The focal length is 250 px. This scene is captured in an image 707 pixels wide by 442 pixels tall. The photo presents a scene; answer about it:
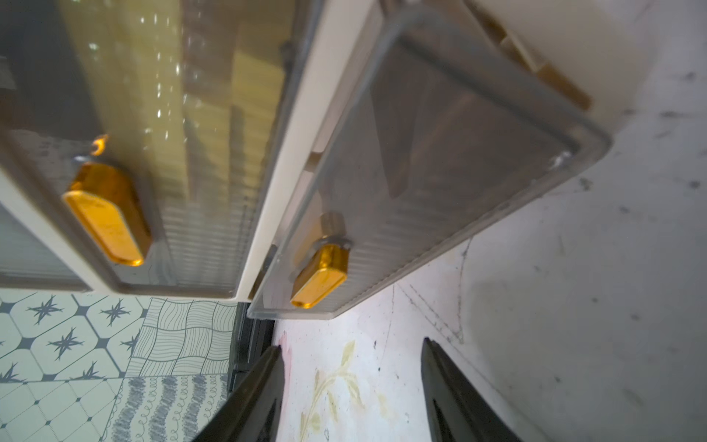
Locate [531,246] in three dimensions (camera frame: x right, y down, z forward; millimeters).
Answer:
(65, 10, 89)

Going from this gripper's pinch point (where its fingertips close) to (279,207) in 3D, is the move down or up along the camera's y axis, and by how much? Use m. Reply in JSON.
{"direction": "up", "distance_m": 0.054}

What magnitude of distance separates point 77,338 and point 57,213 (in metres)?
0.647

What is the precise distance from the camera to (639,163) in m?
0.067

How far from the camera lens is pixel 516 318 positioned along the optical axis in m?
0.090

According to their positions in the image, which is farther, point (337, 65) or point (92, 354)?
point (92, 354)

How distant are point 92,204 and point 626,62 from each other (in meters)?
0.159

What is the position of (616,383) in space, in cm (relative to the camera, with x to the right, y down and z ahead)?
(7.0, 4.1, 6.5)

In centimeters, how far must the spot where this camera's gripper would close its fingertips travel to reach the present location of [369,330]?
8.4

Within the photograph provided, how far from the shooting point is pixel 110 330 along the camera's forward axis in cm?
52.2

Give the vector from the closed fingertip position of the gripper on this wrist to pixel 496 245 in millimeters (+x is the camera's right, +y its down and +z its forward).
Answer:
(59, -40, 5)

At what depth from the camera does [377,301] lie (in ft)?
0.564

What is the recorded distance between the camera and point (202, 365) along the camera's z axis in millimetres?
561

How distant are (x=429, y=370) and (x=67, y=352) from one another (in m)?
0.725

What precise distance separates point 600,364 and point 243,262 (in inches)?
5.46

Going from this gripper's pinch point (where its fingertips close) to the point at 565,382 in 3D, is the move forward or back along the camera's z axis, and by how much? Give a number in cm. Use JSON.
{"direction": "back", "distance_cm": 2.1}

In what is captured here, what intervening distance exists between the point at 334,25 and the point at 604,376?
105 millimetres

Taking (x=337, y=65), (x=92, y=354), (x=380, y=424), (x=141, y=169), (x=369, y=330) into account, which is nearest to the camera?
(x=337, y=65)

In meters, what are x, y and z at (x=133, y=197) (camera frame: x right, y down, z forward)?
(-0.070, -0.006, 0.080)

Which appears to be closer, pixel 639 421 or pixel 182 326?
pixel 639 421

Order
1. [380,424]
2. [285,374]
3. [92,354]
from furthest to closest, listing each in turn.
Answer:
[92,354]
[285,374]
[380,424]

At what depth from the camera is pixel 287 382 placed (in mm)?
338

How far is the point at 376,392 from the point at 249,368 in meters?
0.344

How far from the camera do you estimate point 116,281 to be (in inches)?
5.23

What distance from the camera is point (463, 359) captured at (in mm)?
105

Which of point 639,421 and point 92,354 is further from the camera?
point 92,354

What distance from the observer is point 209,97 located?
0.197ft
